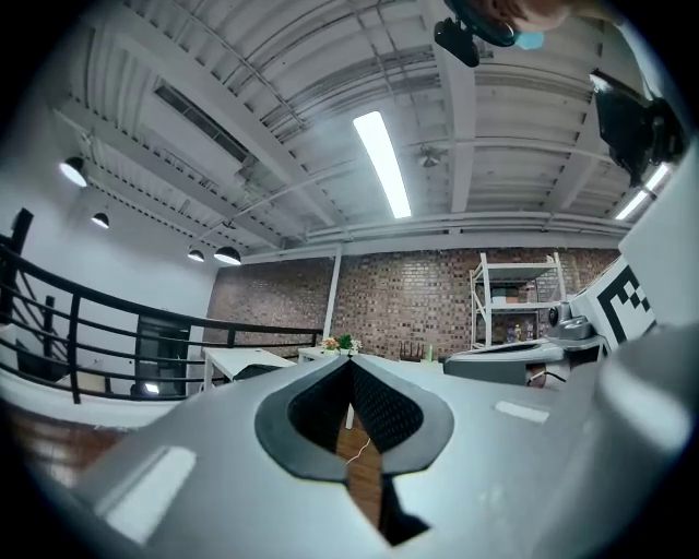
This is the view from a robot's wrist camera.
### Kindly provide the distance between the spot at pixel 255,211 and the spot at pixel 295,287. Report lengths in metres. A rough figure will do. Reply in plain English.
A straight line from the spot at pixel 255,211 to the spot at pixel 295,287 would be 1.81 metres long.

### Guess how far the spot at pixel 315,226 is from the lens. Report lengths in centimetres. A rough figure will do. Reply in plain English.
From the lens, the spot at pixel 315,226 is about 329 centimetres away.

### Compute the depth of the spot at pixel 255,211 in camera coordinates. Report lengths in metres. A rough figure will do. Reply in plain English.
From the viewpoint of this photo, the spot at pixel 255,211 is 2.96 metres away.

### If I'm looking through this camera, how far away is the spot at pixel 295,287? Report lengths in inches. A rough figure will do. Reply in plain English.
Measured from the camera, the spot at pixel 295,287 is 135 inches away.

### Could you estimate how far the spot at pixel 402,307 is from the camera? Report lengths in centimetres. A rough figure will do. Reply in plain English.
Measured from the camera, the spot at pixel 402,307 is 236 centimetres away.

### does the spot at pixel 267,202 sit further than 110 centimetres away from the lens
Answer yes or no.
Yes

